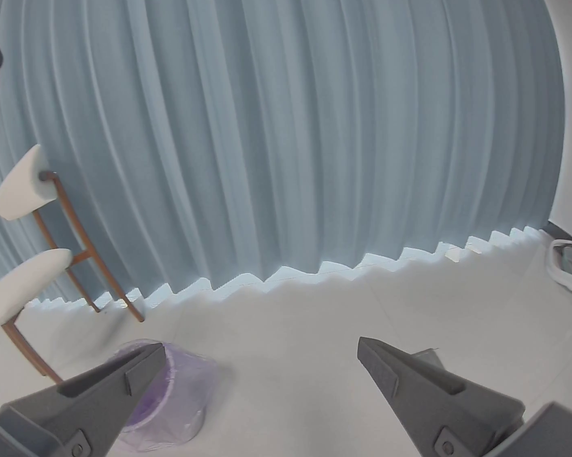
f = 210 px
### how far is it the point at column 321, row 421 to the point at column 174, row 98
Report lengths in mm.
990 mm.

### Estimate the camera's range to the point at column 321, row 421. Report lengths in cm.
39.3 cm.

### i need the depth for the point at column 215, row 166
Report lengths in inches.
27.6 in.

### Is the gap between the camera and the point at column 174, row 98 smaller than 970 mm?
Yes.

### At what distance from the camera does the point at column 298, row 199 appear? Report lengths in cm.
74.2 cm.

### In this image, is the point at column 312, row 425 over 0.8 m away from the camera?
No.

